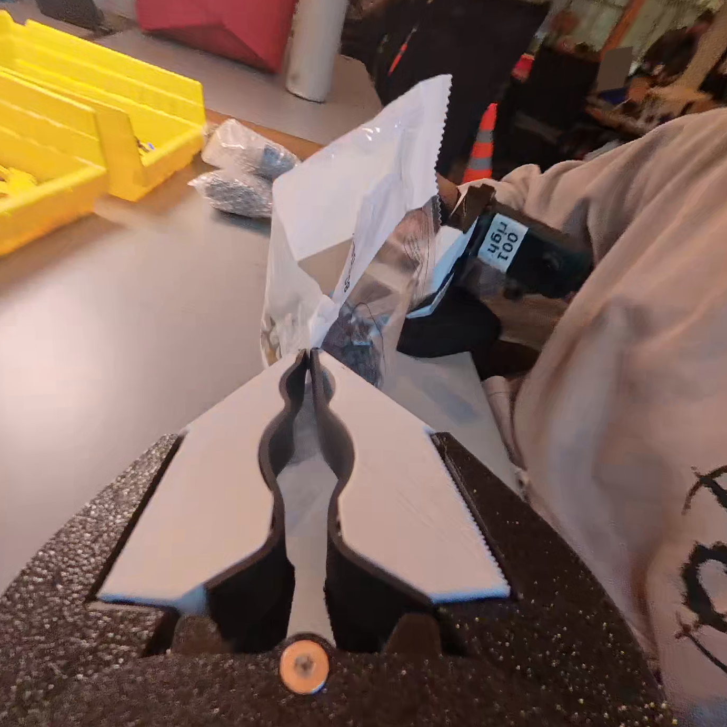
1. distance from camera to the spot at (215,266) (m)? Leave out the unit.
0.469
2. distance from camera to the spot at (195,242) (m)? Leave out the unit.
0.492
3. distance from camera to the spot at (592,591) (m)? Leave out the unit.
0.067
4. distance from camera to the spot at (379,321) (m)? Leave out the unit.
0.177
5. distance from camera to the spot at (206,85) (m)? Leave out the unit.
0.781
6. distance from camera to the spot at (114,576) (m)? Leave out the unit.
0.060
